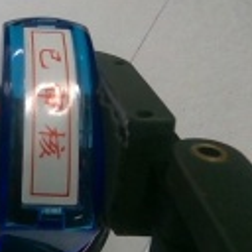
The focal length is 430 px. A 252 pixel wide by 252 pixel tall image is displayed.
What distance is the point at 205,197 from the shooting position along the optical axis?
0.07 meters

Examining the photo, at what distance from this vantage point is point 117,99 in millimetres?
92

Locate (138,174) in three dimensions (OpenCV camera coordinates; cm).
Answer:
(0.2, 1.0, 8.9)

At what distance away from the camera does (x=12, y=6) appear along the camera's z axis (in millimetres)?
168

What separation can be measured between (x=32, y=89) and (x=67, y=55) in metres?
0.01

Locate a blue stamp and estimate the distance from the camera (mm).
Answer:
[50, 130], 94 mm

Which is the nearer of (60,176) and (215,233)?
(215,233)

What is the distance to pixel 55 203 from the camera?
0.09 meters

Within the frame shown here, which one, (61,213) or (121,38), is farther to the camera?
(121,38)

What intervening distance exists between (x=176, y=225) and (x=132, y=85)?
0.106 feet

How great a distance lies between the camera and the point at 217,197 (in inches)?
2.87

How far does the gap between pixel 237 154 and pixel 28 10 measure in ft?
0.38

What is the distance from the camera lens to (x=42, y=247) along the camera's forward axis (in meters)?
0.10

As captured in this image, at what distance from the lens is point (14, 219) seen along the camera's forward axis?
92 millimetres

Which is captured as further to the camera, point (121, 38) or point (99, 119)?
point (121, 38)

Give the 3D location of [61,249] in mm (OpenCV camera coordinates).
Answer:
(-16, 31, 106)

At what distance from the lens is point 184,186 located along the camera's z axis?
3.07 inches
